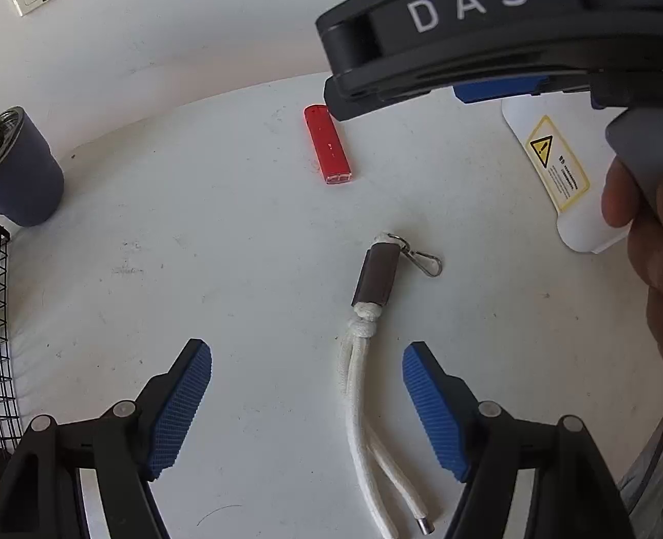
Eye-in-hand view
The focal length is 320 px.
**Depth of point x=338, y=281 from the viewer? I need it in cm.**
19.4 centimetres

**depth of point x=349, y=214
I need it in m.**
0.211 metres

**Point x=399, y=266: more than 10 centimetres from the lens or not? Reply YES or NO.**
YES

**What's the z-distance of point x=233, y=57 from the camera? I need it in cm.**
30.3 centimetres

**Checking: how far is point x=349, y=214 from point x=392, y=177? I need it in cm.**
4.8 centimetres

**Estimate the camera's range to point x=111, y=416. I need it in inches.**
2.5 inches

